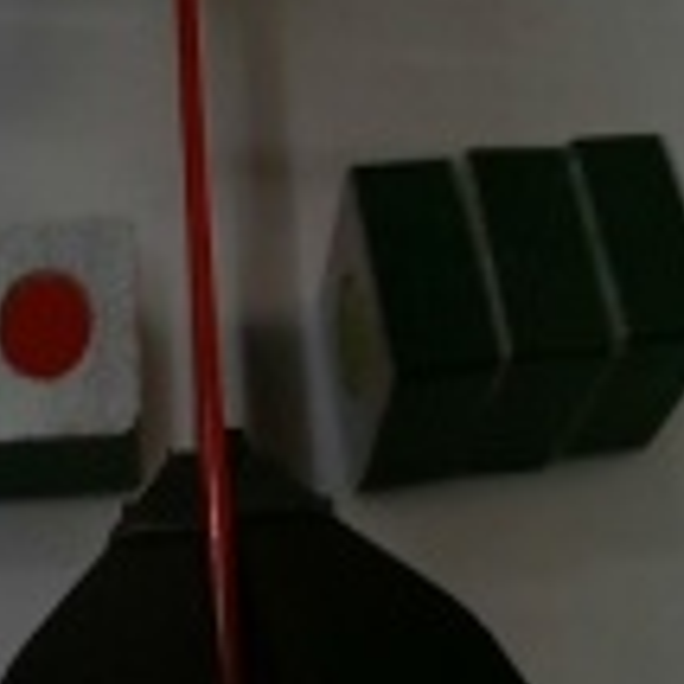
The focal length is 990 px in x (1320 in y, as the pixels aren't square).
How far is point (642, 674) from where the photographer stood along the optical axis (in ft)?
0.623

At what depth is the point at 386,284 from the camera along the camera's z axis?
0.171 metres

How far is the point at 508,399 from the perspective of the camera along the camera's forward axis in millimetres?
179

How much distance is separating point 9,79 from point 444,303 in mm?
112

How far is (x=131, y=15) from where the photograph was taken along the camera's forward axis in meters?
0.232

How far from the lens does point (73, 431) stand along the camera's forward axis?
0.547 ft

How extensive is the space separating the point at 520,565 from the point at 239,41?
112 mm

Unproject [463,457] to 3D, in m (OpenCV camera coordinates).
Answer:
(0.022, 0.016, 0.190)

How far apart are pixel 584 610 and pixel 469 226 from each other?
0.194 ft

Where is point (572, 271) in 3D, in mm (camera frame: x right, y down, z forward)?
(39, -9, 178)

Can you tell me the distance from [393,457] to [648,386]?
1.82 inches

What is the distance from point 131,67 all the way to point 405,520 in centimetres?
10.1

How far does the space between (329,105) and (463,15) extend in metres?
0.042

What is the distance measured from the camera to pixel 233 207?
217 mm

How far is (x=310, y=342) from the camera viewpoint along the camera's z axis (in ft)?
0.675

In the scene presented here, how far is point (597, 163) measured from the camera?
0.189 metres

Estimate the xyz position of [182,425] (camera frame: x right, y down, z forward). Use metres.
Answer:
(-0.032, 0.012, 0.193)

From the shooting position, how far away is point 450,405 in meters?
0.175
